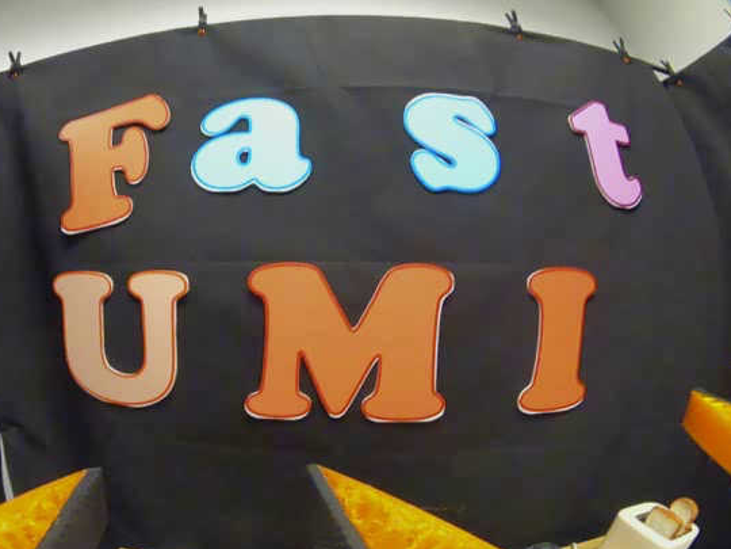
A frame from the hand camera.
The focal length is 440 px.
[request] I'm wondering how far pixel (x=263, y=339) is from pixel (x=33, y=282).
a: 14 centimeters
b: 29 centimeters
c: 126 centimeters
d: 61 centimeters
[reply] d
[request] Does the camera see pixel (x=276, y=37) from a shorter distance than pixel (x=253, y=382)?
a: No
b: Yes
[reply] a
[request] If you measured straight from pixel (x=486, y=194) to pixel (x=149, y=491) with a ruler, what would you get?
a: 864 centimeters
b: 415 centimeters
c: 199 centimeters
d: 96 centimeters
[reply] d
[request] Report the depth value at pixel (x=149, y=491).
a: 73 centimeters
b: 38 centimeters
[reply] a
[request] How far is pixel (x=33, y=282) from me, looking through this camera?
a: 45 centimeters
b: 80 centimeters
[reply] b
[request] depth of pixel (x=15, y=155)
a: 132 centimeters
b: 81 centimeters
[reply] b
[request] Give me the range from the camera to pixel (x=486, y=194).
a: 48 centimeters
b: 129 centimeters
c: 210 centimeters
d: 79 centimeters
[reply] d
